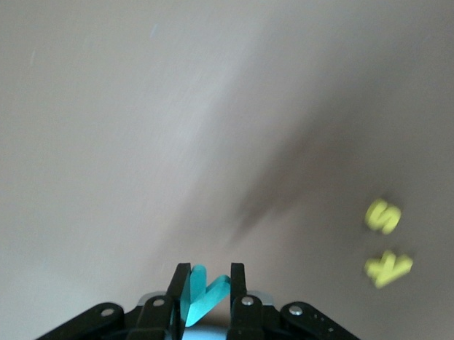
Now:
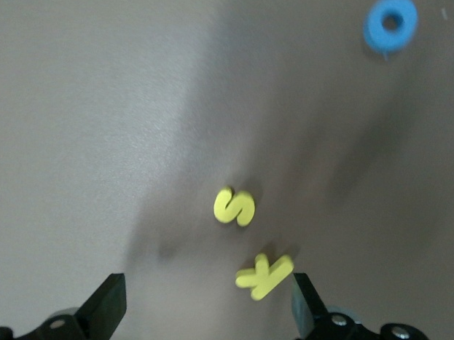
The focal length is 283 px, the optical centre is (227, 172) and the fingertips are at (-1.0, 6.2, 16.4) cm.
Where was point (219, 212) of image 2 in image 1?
[373, 220]
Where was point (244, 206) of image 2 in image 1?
[392, 218]
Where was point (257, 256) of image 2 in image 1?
[386, 250]
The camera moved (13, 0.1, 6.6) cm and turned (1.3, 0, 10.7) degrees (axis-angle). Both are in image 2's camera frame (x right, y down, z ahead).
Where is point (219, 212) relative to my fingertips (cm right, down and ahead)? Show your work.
In image 1: (373, 220)
Lens distortion: small
Without the rotation = (373, 220) rotated by (-1.3, 0, -10.7) degrees = (380, 199)
Parallax in x = 380 - 219 = 161 px
Pixels from centre = 380 - 227 = 153 px
Depth = (focal length * move right - pixels from centre * move ahead) / parallax = (283 * 13 - 153 * 6.6) / 161 = (3679 - 1009.8) / 161 = 2669.2 / 161 = 16.6 cm
Right of the camera = (x - centre x) * depth / focal length = (219 - 227) * 16.6 / 283 = -0.5 cm
Down from the camera = (y - centre y) * depth / focal length = (212 - 172) * 16.6 / 283 = 2.3 cm
Offset = (right, down, depth) - fingertips = (-0.5, 2.3, 16.6) - (-1.0, 6.2, 16.4) = (0.5, -3.9, 0.2) cm
If I closed now, would that point be between the fingertips? no
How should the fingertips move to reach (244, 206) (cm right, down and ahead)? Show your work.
In image 1: (392, 218)
Lens distortion: small
Without the rotation = (392, 218) rotated by (-1.3, 0, -10.7) degrees = (399, 193)
Parallax in x = 399 - 244 = 155 px
Pixels from centre = 399 - 227 = 172 px
Depth = (focal length * move right - pixels from centre * move ahead) / parallax = (283 * 13 - 172 * 6.6) / 155 = (3679 - 1135.2) / 155 = 2543.8 / 155 = 16.4 cm
Right of the camera = (x - centre x) * depth / focal length = (244 - 227) * 16.4 / 283 = 1.0 cm
Down from the camera = (y - centre y) * depth / focal length = (206 - 172) * 16.4 / 283 = 2.0 cm
Offset = (right, down, depth) - fingertips = (1.0, 2.0, 16.4) - (-1.0, 6.2, 16.4) = (2.0, -4.2, 0.0) cm
If I closed now, would that point be between the fingertips? no
